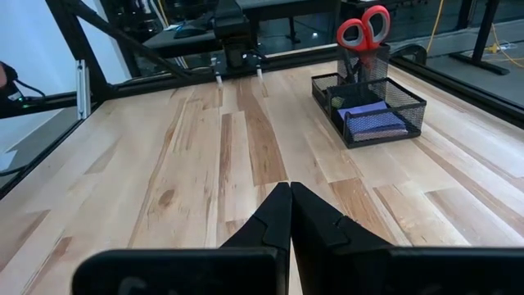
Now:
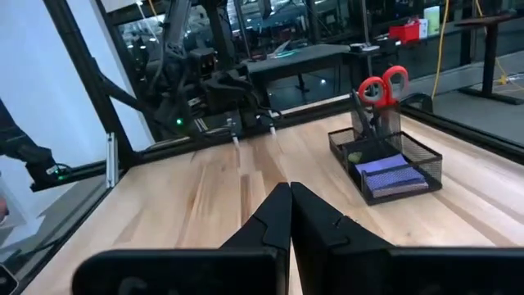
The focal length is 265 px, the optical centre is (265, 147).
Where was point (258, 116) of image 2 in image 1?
[244, 56]
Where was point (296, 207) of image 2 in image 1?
on the gripper
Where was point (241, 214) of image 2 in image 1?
[220, 151]
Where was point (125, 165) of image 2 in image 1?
[99, 98]
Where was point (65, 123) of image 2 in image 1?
[32, 53]
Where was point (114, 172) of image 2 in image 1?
[86, 104]
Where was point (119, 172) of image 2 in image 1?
[92, 104]
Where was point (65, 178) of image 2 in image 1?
[33, 106]
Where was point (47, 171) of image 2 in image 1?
[10, 98]
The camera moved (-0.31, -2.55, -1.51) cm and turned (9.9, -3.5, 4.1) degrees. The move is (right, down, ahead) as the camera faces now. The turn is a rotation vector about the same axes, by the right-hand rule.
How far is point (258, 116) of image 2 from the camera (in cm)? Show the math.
Same point in image 1: (244, 56)
Lens distortion: small
Corrected for the turn = (244, 56) rotated by (-9.9, 3.5, -4.1) degrees = (256, 106)
Parallax in y = 106 − 116 = -10 px
Pixels from centre = 106 − 147 = -41 px
Depth = (focal length × move down − pixels from centre × move ahead) / parallax = (265 × (-2.55) − (-41) × (-1.51)) / (-10) = (-675.75 − 61.91) / (-10) = -737.66 / (-10) = 73.8 cm
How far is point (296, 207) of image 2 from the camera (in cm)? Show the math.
Same point in image 1: it moves with the camera, so can't triangulate
Estimated depth ≈ 8.3 cm
